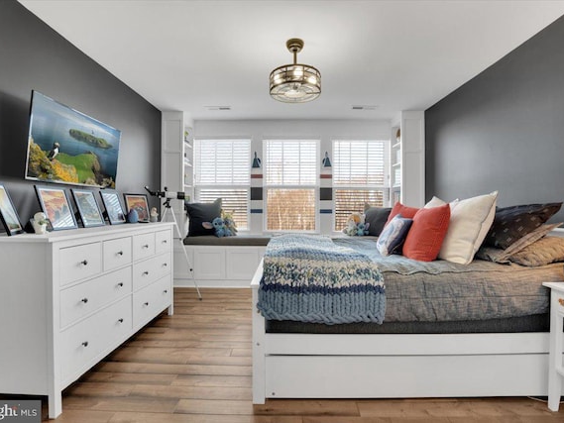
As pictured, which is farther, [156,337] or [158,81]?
[158,81]

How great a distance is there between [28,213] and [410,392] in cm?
272

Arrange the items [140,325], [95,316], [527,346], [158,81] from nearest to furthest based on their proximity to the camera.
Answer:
[527,346]
[95,316]
[140,325]
[158,81]

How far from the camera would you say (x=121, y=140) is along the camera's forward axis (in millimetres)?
3452

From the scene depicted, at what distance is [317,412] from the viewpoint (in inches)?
64.4

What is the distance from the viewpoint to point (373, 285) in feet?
5.46

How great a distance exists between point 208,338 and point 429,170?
11.7 ft

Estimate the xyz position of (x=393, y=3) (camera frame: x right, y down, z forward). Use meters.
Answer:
(0.73, -1.37, 2.05)

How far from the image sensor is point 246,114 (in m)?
4.62

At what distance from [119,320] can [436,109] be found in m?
4.27

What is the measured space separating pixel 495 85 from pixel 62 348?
154 inches

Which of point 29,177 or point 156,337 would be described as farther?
point 156,337

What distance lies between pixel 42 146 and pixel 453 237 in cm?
286

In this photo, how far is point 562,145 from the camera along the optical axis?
2.18 meters

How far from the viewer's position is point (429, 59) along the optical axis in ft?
9.33

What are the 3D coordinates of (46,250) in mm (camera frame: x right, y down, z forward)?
(-1214, 199, 1640)

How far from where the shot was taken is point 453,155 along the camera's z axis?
3.71 meters

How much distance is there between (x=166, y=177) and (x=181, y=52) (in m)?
2.15

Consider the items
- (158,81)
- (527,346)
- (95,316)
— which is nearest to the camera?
(527,346)

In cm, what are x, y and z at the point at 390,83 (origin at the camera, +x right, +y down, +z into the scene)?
(119, -141, 341)

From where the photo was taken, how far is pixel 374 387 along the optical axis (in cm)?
171

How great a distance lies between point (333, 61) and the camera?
2.90 meters

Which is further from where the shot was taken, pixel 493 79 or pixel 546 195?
pixel 493 79
